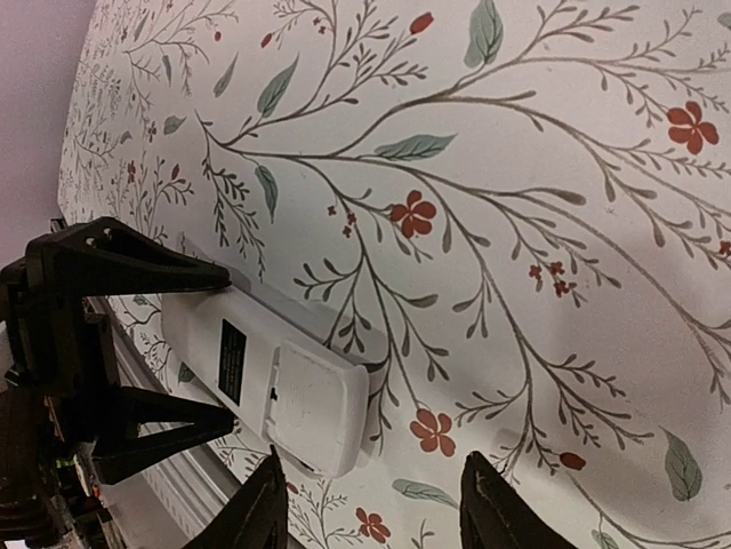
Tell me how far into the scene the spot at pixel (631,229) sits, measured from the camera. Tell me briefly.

The distance between the lens and the spot at pixel (631,229) is 8.5 centimeters.

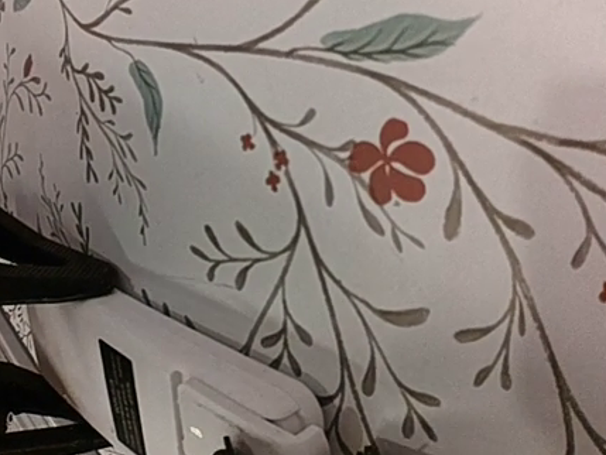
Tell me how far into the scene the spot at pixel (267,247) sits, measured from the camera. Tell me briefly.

The distance between the lens and the spot at pixel (267,247) is 10.4 centimeters.

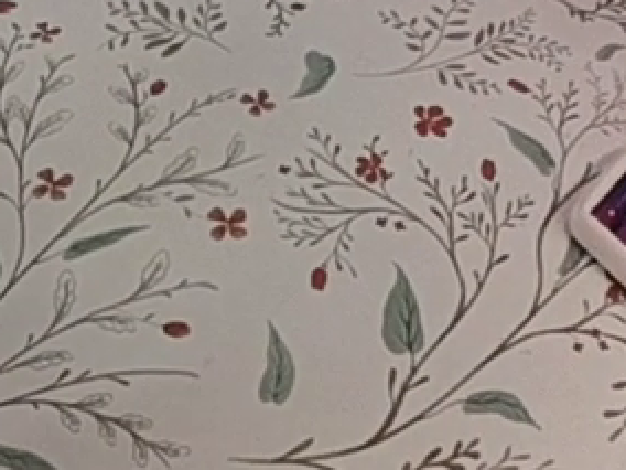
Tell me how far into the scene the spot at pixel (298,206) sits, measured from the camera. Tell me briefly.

The distance between the lens and the spot at pixel (298,206) is 26.1 centimeters.

